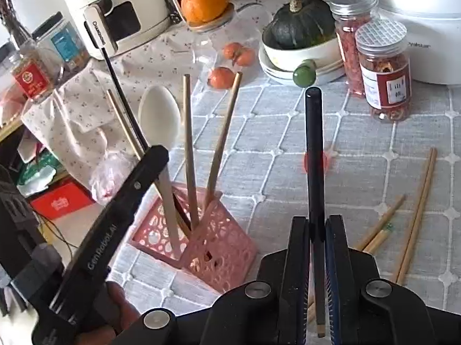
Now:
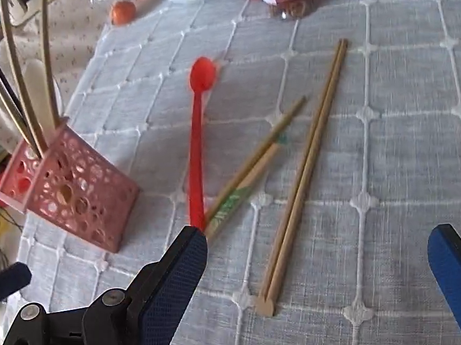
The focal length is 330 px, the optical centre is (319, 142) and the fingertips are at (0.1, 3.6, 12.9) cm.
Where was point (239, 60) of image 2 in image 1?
[346, 153]
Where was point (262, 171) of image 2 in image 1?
[373, 251]
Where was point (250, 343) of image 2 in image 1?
out of view
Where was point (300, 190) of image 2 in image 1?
[403, 267]
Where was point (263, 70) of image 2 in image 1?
[368, 166]
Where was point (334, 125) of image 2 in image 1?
[427, 220]
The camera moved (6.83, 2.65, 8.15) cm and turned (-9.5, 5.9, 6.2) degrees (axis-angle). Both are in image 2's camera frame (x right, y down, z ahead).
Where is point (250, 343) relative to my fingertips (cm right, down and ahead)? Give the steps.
In image 1: out of view, so can't triangulate
Depth by eye ~ 17.0 cm
Right of the camera ~ -4.2 cm
Down from the camera ~ 12.2 cm
Offset = (right, down, depth) - fingertips = (-4.2, 12.2, 17.0) - (0.1, 3.6, 12.9) = (-4.3, 8.6, 4.1) cm
Between the fingers? no
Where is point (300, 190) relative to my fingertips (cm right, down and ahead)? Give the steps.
In image 1: (403, 267)
Lens distortion: too large to triangulate
Depth by eye ~ 21.6 cm
Right of the camera = (x - centre x) * depth / focal length = (300 - 319) * 21.6 / 330 = -1.2 cm
Down from the camera = (y - centre y) * depth / focal length = (190 - 142) * 21.6 / 330 = 3.1 cm
Offset = (right, down, depth) - fingertips = (-1.2, 3.1, 21.6) - (0.1, 3.6, 12.9) = (-1.3, -0.5, 8.7) cm
Between the fingers? no
